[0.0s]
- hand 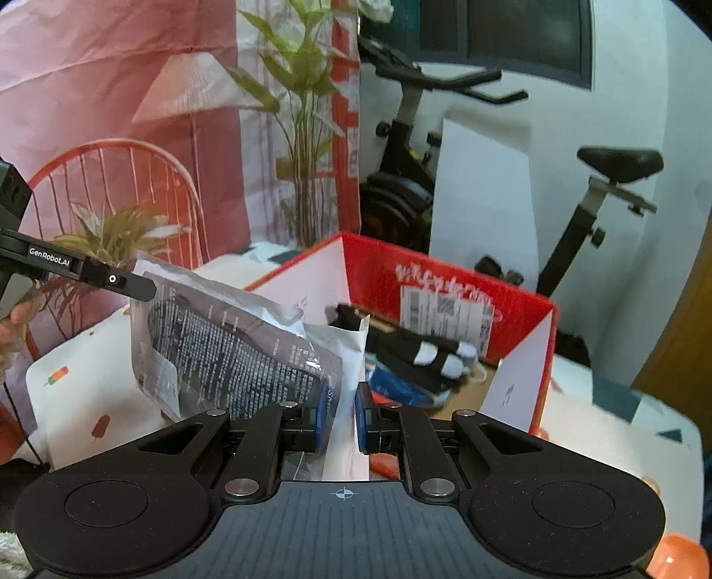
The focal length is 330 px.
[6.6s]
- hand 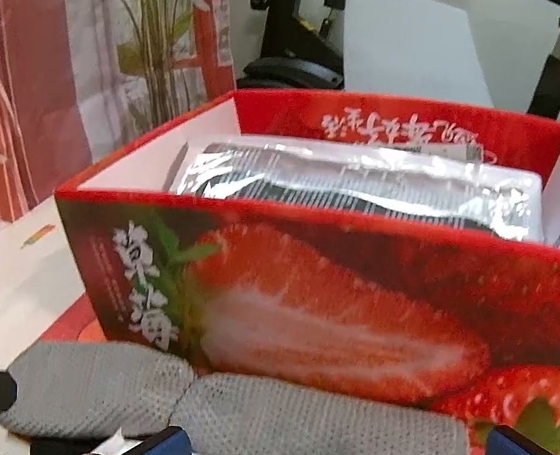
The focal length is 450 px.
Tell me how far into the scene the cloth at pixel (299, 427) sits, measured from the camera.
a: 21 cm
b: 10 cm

a

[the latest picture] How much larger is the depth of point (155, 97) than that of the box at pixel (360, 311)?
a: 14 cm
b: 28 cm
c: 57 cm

c

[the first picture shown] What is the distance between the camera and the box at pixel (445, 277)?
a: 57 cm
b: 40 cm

b

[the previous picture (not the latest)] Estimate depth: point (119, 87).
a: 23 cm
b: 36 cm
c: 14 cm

b

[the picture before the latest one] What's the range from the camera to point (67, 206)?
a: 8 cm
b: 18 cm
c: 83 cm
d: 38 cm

d

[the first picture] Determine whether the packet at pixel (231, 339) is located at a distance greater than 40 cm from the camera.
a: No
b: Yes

a

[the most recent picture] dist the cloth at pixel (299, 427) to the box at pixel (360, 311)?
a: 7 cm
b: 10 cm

a

